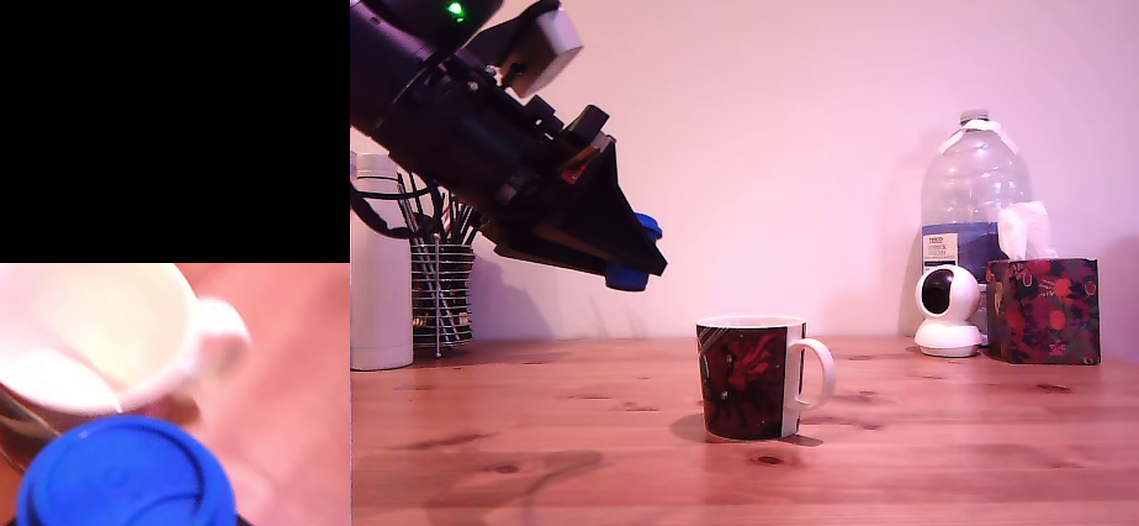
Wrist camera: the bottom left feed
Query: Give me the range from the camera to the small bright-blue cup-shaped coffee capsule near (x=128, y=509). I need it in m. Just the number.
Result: 0.09
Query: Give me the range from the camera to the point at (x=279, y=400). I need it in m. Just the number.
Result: 0.31
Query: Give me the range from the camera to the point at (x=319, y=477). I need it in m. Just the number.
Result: 0.29
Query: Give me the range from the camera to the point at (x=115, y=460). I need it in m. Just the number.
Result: 0.10
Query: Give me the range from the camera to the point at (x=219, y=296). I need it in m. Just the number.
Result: 0.34
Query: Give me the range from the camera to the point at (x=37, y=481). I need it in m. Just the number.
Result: 0.09
